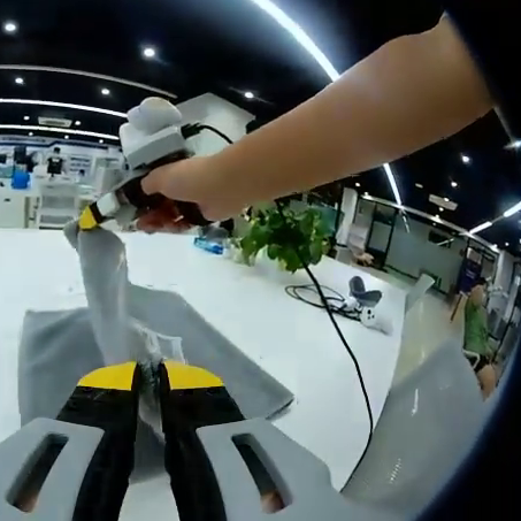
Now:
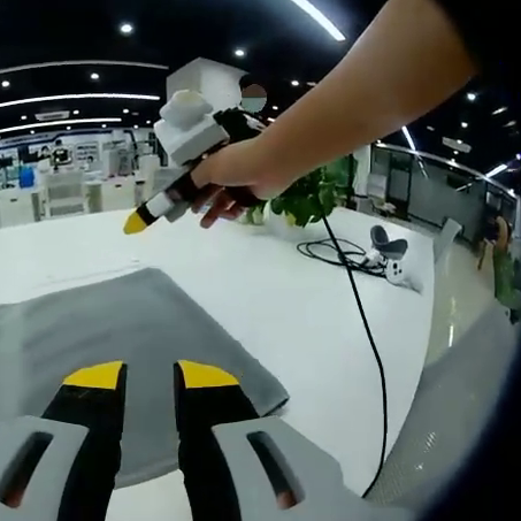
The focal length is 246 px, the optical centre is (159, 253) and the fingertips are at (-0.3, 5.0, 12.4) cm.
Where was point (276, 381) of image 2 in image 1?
[283, 388]
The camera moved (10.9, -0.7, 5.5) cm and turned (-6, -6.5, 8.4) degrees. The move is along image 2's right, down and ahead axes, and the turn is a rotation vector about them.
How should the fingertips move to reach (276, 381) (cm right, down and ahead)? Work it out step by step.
In image 1: (283, 388)
Lens distortion: too large to triangulate
Estimated depth ≈ 23.8 cm
Right of the camera ≈ 13.9 cm
Down from the camera ≈ 15.2 cm
Offset = (right, down, depth) - fingertips = (13.9, 15.2, 23.8) - (-0.3, 5.0, 12.4) = (14.2, 10.2, 11.4) cm
Would closing now pinch that exact spot? no
